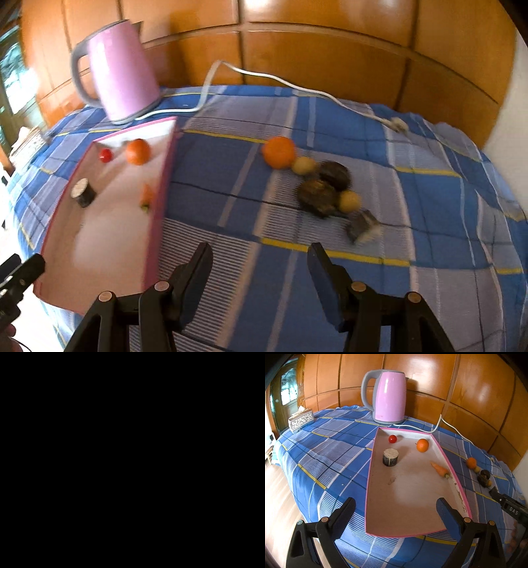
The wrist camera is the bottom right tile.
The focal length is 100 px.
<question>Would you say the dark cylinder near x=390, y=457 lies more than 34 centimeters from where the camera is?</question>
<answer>no</answer>
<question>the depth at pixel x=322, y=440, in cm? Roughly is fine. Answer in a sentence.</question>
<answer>The z-distance from the camera to pixel x=322, y=440 is 29 centimeters.</answer>
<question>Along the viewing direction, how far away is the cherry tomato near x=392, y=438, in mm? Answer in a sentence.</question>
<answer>The z-distance from the camera to the cherry tomato near x=392, y=438 is 287 millimeters.</answer>
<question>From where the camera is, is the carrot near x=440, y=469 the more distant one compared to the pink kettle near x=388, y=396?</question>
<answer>no</answer>
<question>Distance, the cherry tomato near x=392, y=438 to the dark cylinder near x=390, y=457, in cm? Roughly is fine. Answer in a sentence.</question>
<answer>The segment joining the cherry tomato near x=392, y=438 and the dark cylinder near x=390, y=457 has a length of 9 centimeters.</answer>
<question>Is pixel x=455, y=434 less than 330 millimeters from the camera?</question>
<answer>no</answer>
